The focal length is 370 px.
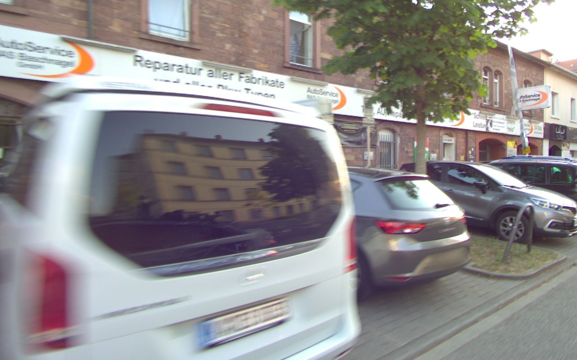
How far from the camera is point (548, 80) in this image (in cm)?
2388

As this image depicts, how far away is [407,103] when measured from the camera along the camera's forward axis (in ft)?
22.5

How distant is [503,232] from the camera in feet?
24.1

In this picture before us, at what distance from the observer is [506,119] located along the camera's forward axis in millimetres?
20404

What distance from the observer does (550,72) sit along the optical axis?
946 inches

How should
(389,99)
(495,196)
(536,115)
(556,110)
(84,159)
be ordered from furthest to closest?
1. (556,110)
2. (536,115)
3. (495,196)
4. (389,99)
5. (84,159)

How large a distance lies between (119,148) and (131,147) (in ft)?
0.16

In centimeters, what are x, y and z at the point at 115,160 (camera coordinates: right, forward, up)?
(-71, 155, 8)

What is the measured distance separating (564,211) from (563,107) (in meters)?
24.2

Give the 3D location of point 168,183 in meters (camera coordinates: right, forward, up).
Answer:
(-0.51, 1.62, -0.01)

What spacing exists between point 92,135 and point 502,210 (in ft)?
26.2

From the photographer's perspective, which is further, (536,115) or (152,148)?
(536,115)

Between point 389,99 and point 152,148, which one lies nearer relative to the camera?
point 152,148

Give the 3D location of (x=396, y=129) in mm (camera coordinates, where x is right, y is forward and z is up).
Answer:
(4509, 15363, 2037)

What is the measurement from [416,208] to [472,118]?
52.6 ft

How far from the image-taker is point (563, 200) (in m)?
6.87

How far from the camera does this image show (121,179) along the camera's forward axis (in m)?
1.53

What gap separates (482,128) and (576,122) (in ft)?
45.9

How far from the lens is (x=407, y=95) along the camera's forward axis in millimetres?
6939

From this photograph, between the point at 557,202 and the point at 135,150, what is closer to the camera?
the point at 135,150

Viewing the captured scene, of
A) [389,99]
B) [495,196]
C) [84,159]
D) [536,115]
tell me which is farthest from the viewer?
[536,115]

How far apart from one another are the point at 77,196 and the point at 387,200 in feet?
10.2

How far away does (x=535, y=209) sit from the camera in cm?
568
